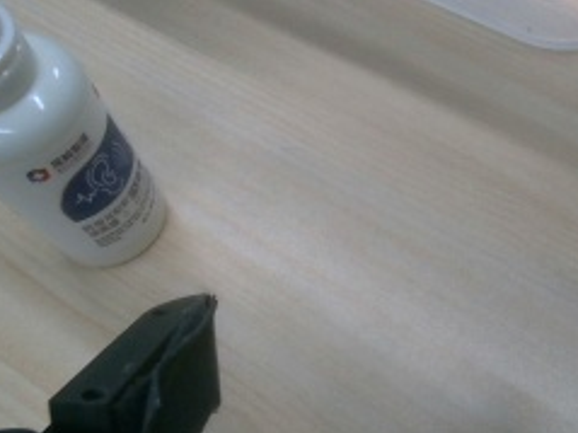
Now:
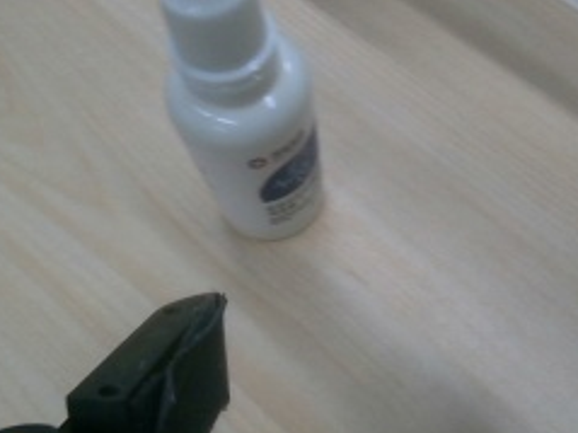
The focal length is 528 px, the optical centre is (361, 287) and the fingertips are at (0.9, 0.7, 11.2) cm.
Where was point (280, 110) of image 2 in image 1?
[51, 111]
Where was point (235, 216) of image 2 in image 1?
[63, 244]
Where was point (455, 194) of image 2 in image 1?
[305, 191]
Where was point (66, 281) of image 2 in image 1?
out of view
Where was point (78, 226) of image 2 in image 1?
out of view
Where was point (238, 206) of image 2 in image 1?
[54, 231]
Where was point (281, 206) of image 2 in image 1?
[100, 224]
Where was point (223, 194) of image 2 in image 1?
[30, 219]
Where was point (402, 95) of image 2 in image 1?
[245, 99]
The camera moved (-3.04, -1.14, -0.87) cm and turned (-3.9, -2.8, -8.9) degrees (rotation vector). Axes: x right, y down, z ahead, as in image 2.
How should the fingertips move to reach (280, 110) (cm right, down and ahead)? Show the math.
Same point in image 1: (51, 111)
Lens distortion: small
Corrected for the turn = (51, 111) rotated by (3.9, 2.8, 8.9) degrees = (110, 31)
Shift in x = 110 - 280 = -170 px
Pixels from centre = 110 - 361 = -251 px
Depth = (focal length · move right - pixels from centre · move ahead) / shift = (528 · (-3.04) - (-251) · (-0.87)) / (-170) = (-1605.12 - 218.37) / (-170) = -1823.49 / (-170) = 10.7 cm
Right of the camera = (x - centre x) · depth / focal length = (280 - 361) · 10.7 / 528 = -1.6 cm
Down from the camera = (y - centre y) · depth / focal length = (110 - 287) · 10.7 / 528 = -3.6 cm
From the fingertips = (right, down, depth) - fingertips = (-1.6, -3.6, 10.7) - (0.9, 0.7, 11.2) = (-2.5, -4.3, -0.5) cm
If I closed now, would that point be between the fingertips? no
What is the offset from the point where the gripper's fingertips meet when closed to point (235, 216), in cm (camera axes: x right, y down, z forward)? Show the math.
Same point in image 1: (63, 244)
Lens distortion: small
Corrected for the turn = (63, 244) rotated by (3.9, 2.8, 8.9) degrees = (106, 166)
Shift in x = 106 - 235 = -129 px
Pixels from centre = 106 - 361 = -255 px
Depth = (focal length · move right - pixels from centre · move ahead) / shift = (528 · (-3.04) - (-255) · (-0.87)) / (-129) = (-1605.12 - 221.85) / (-129) = -1826.97 / (-129) = 14.2 cm
Right of the camera = (x - centre x) · depth / focal length = (235 - 361) · 14.2 / 528 = -3.4 cm
Down from the camera = (y - centre y) · depth / focal length = (216 - 287) · 14.2 / 528 = -1.9 cm
From the fingertips = (right, down, depth) - fingertips = (-3.4, -1.9, 14.2) - (0.9, 0.7, 11.2) = (-4.3, -2.6, 3.0) cm
If I closed now, would that point be between the fingertips? no
